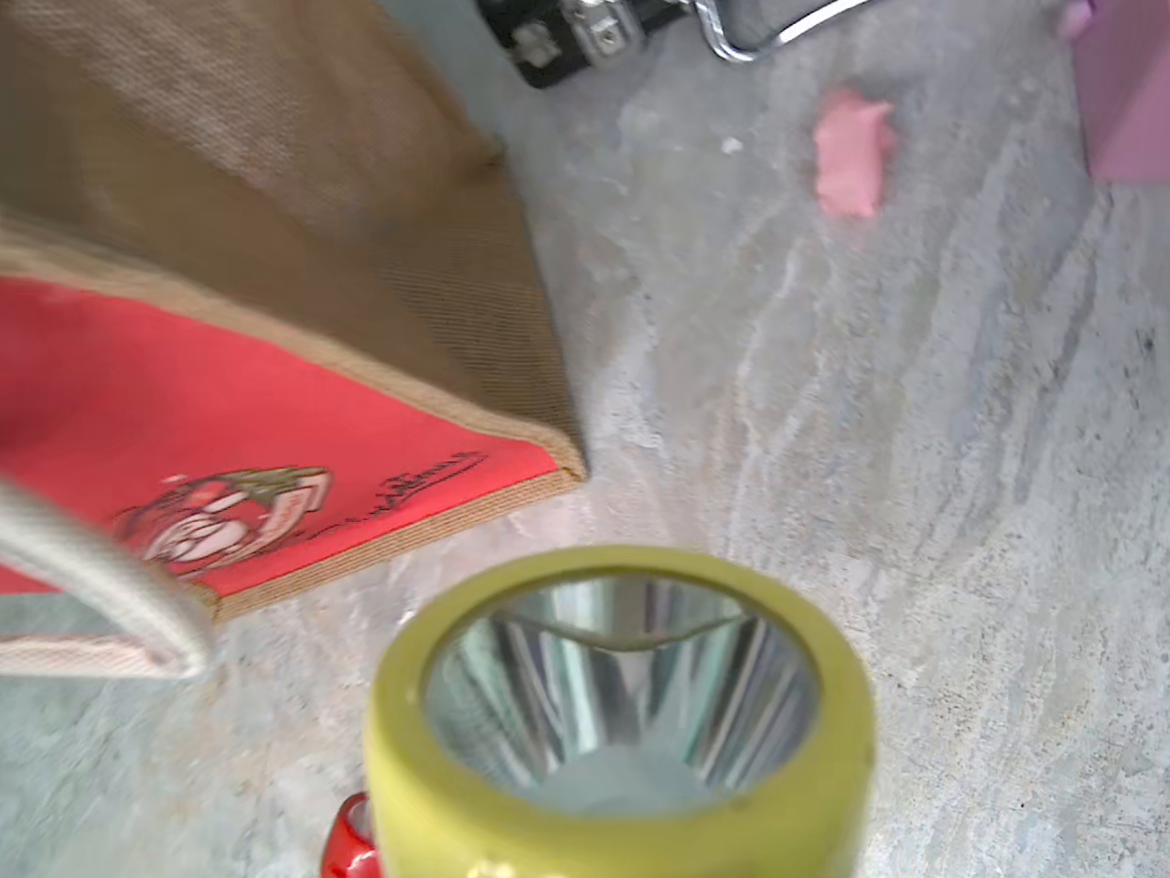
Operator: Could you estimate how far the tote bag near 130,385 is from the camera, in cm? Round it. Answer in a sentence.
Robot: Relative to the camera, the tote bag near 130,385 sits at a depth of 18 cm.
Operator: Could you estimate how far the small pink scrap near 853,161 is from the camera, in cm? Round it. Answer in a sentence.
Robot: Relative to the camera, the small pink scrap near 853,161 sits at a depth of 28 cm.
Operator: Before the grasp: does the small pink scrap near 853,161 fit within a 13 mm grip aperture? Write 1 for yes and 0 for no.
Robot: 0
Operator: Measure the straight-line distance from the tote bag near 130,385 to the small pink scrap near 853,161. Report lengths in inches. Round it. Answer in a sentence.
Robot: The distance from the tote bag near 130,385 to the small pink scrap near 853,161 is 11 in.
